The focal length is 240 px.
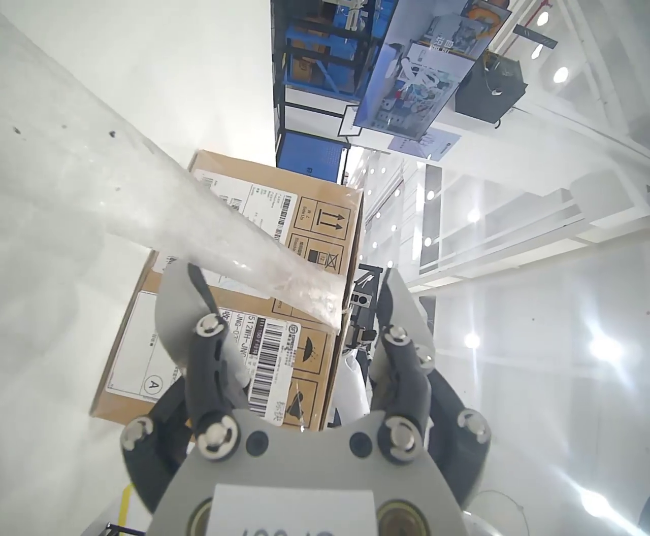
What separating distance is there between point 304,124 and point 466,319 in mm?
4721

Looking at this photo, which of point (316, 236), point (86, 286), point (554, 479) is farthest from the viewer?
point (554, 479)

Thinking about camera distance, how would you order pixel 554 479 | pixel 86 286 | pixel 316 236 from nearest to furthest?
pixel 86 286
pixel 316 236
pixel 554 479

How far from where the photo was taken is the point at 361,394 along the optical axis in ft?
1.96

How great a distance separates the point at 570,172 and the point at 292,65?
4.01 metres

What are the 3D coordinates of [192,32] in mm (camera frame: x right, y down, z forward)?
(-85, -173, 162)

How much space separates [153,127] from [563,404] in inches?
221.62

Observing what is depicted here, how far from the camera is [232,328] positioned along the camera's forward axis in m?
0.18

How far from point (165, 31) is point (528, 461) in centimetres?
568.9

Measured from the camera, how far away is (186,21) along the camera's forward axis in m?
0.15

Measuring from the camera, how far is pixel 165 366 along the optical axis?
164mm

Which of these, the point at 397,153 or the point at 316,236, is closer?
the point at 316,236

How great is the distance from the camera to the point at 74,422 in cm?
13.4

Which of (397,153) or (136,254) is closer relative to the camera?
(136,254)

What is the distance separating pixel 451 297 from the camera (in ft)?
17.30

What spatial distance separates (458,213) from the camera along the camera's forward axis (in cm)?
480.3

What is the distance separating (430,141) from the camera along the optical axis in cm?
326.6

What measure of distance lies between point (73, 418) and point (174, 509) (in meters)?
0.15

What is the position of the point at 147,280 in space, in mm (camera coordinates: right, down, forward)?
(-120, 6, 175)

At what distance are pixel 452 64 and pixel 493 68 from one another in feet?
4.26

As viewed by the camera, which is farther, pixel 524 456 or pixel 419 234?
pixel 419 234

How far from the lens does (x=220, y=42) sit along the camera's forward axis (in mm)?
205

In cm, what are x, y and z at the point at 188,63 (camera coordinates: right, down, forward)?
(-9.1, -15.5, 17.0)
